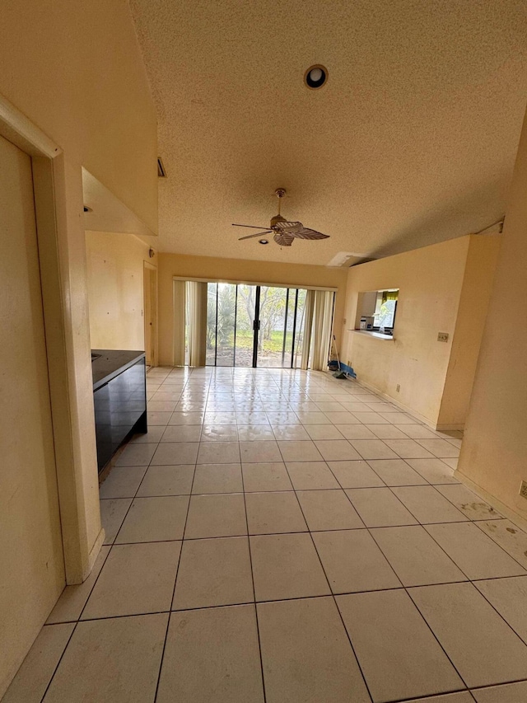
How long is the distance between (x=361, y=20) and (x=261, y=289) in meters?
4.24

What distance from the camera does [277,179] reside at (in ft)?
9.87

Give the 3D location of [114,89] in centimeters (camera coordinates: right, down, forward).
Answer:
(-80, -141, 139)

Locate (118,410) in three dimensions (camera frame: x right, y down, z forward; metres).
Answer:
(-1.13, 0.46, 2.02)

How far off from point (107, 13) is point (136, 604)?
2847mm

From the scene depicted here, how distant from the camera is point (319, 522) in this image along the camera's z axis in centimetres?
168

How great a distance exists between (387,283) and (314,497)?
12.1ft

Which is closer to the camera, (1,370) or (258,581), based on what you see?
(1,370)

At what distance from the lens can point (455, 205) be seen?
3.15 m

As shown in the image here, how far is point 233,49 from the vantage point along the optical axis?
1.79 meters

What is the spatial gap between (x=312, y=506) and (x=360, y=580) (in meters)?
0.52

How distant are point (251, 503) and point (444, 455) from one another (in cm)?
204

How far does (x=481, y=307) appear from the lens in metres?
2.97

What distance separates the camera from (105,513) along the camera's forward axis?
167 cm

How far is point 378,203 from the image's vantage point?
3400 mm

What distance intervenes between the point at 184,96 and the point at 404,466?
12.1 feet

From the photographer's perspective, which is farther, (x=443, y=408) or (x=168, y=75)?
(x=443, y=408)

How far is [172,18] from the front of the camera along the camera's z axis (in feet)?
5.30

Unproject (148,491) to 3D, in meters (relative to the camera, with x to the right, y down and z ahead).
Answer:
(-0.84, 1.02, 1.89)

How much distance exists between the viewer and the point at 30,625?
101 centimetres

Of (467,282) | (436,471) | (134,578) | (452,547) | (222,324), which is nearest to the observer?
(134,578)

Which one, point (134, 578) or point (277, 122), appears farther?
point (277, 122)

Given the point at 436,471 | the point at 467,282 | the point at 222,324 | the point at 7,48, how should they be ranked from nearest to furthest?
the point at 7,48 < the point at 436,471 < the point at 467,282 < the point at 222,324
